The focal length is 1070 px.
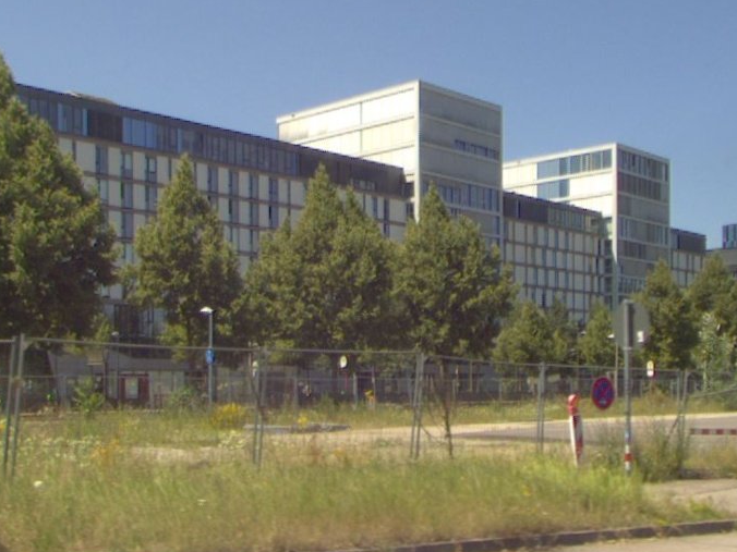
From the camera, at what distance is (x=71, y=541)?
8.80m

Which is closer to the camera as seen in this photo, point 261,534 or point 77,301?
point 261,534

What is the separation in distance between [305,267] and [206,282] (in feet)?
35.4

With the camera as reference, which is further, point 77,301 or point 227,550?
point 77,301

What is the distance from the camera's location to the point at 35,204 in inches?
1646

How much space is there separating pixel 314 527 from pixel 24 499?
2.73 meters

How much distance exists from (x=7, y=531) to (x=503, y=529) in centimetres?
530

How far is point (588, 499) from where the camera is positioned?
1247cm

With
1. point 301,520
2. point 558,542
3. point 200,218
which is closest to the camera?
point 301,520

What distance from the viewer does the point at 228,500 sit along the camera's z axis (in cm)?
975

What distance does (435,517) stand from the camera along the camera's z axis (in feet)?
36.2

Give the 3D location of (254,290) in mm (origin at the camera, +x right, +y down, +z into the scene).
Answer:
(-6321, 787, 58526)

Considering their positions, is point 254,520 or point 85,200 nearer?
point 254,520

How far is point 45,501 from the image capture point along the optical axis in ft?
30.7

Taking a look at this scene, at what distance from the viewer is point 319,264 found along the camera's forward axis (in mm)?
56027

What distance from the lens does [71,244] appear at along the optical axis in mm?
42238

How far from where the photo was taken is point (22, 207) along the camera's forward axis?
4129 centimetres

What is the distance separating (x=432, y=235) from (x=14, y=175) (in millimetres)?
28864

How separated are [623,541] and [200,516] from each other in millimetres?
4986

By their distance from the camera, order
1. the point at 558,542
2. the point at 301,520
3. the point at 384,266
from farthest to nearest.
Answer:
1. the point at 384,266
2. the point at 558,542
3. the point at 301,520

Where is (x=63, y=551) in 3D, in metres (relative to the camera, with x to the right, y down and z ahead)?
(-2.56, 2.22, 8.68)

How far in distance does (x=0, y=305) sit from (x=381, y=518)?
3492cm

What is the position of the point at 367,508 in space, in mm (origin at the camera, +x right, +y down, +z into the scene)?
(-15, 2224, 10497)
